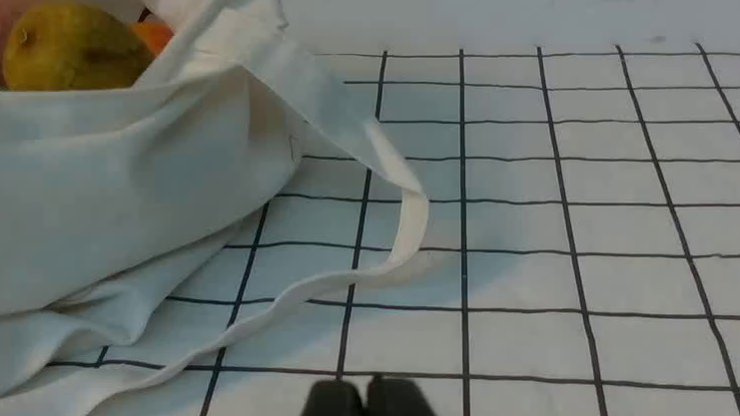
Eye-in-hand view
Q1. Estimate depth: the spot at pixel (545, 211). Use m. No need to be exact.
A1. Maybe 0.42m.

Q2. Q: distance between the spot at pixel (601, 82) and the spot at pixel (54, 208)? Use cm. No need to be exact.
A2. Looks like 34cm.

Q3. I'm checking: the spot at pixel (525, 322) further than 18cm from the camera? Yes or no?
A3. yes

